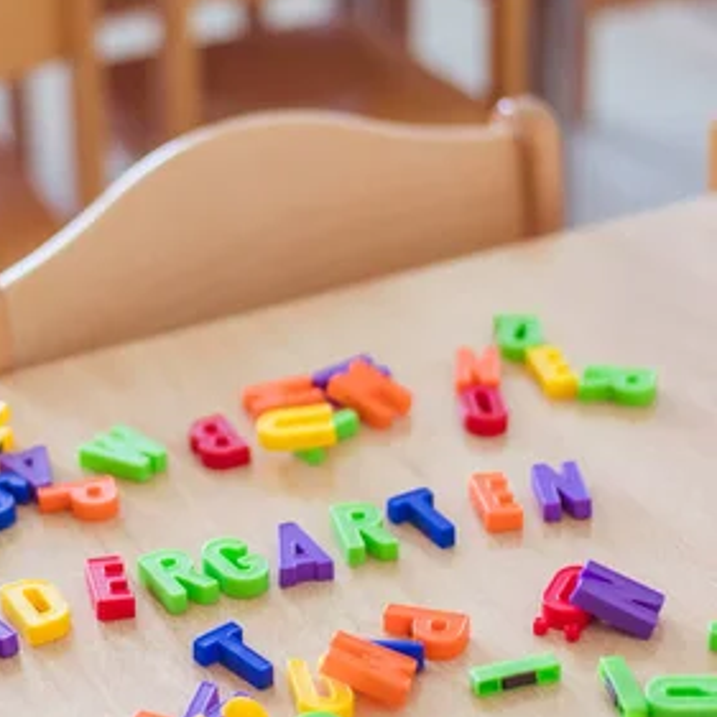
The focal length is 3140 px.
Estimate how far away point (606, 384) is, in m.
1.25
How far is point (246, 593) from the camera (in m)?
1.16
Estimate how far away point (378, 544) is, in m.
1.18
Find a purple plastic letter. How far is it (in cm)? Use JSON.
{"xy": [618, 600], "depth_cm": 114.0}
